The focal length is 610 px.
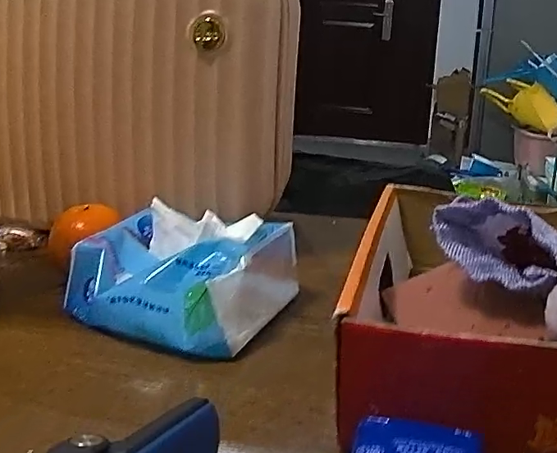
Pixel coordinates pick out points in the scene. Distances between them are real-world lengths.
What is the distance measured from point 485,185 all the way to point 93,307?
2.514 metres

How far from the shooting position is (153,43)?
453mm

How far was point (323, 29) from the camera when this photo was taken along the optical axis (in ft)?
15.079

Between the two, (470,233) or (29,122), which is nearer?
(470,233)

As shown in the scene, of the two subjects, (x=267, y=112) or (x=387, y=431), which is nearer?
(x=387, y=431)

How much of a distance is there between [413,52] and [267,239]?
4.410m

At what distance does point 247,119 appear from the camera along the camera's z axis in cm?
46.1

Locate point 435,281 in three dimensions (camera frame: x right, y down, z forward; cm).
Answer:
(8.8, 3.1, 34.0)

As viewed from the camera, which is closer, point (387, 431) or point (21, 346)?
point (387, 431)

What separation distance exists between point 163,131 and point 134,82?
46mm

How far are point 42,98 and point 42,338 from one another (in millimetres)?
213

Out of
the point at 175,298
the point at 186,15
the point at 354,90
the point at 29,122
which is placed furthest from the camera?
the point at 354,90

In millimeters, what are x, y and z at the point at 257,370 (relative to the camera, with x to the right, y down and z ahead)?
(-13, 81, 342)

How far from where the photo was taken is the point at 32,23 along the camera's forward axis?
46.6cm

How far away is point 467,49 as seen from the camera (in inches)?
171.18

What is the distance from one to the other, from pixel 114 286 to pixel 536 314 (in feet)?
0.814

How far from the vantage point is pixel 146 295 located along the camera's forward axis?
356 millimetres

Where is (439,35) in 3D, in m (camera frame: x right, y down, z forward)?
(1.166, -1.456, 4.380)

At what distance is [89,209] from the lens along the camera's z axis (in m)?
0.452

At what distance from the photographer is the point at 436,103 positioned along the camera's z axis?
4.278m

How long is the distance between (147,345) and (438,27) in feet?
14.669

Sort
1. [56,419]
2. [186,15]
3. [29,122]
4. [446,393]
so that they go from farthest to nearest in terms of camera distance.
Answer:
[29,122]
[186,15]
[56,419]
[446,393]

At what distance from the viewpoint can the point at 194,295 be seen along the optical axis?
35.0 cm
